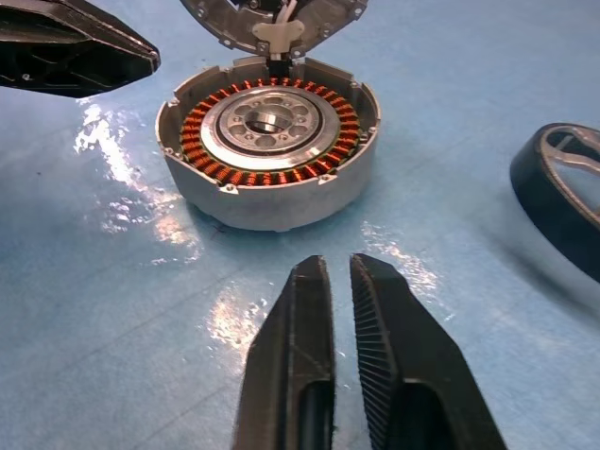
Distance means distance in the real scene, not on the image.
Kindly provide the distance between pixel <522, 406> and pixel <475, 150>.
About 124 millimetres, straight-line.
Kindly provide the distance between pixel <401, 313> and pixel <251, 135>.
About 112 millimetres, straight-line.
Kindly provide the distance between pixel <251, 19> and pixel <62, 64>.
About 89 millimetres, straight-line.
Which is closer: pixel <475, 150>, pixel <46, 324>?
Pretty sure it's pixel <46, 324>.
What distance separates pixel <401, 313> from the camera?
That's 73 millimetres.
So how far away from us is pixel <62, 64> in this picture?
Looks like 125 millimetres.
What's the camera depth reading for pixel <251, 19>?
I'd estimate 177 millimetres.
Less than 200 millimetres from the camera: is that where pixel <522, 406> is? Answer yes or no.
Yes.
